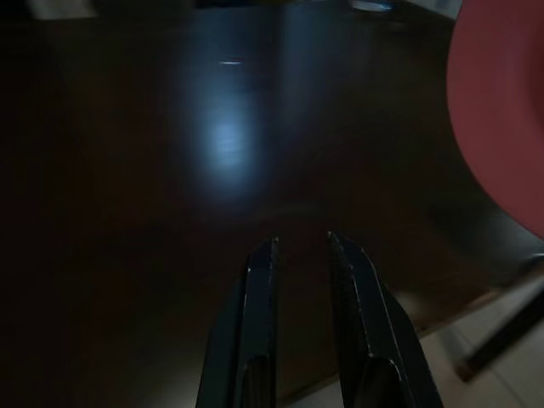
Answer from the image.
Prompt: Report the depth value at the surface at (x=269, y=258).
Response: 9.3 cm

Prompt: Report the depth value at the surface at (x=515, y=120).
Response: 20.3 cm

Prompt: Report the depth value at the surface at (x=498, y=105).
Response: 20.8 cm

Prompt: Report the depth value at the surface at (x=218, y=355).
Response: 6.8 cm

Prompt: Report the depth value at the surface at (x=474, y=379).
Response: 82.3 cm

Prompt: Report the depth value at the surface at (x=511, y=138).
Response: 20.4 cm

